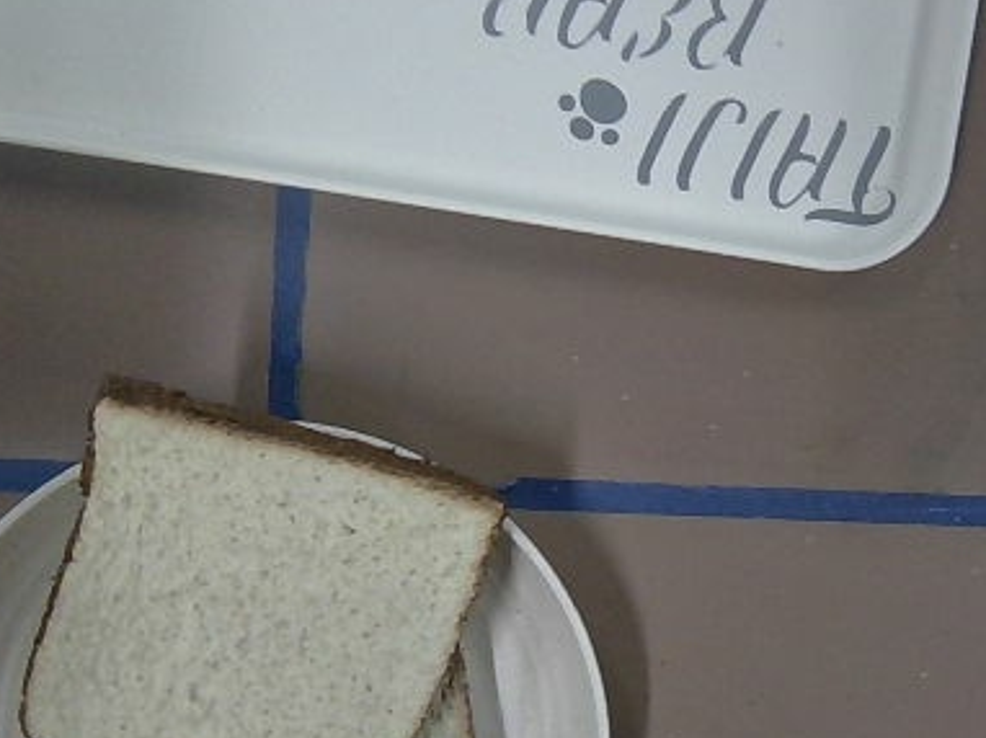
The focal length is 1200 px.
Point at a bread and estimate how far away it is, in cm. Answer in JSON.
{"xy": [267, 587], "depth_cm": 31.6}
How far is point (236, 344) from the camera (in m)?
0.358
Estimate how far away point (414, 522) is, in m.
0.322
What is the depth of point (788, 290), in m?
0.370
